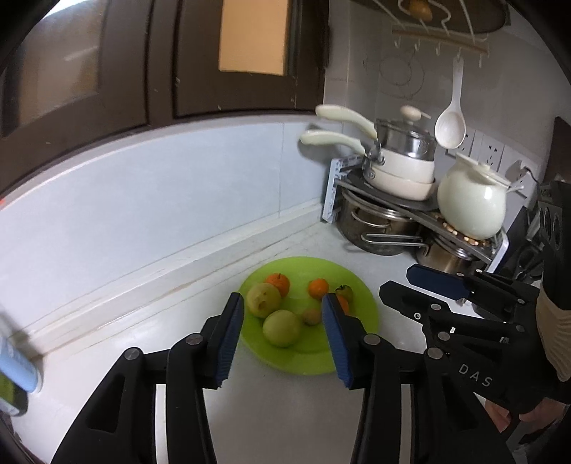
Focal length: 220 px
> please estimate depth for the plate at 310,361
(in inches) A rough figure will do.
About 10 in from the camera.
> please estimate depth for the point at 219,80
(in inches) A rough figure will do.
About 11 in from the camera.
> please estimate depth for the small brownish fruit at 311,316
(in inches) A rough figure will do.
About 12 in from the camera.
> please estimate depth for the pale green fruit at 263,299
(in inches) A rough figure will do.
About 11 in from the camera.
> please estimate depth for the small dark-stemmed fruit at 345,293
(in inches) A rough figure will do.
About 13 in from the camera.
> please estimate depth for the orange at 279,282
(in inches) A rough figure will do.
About 13 in from the camera.
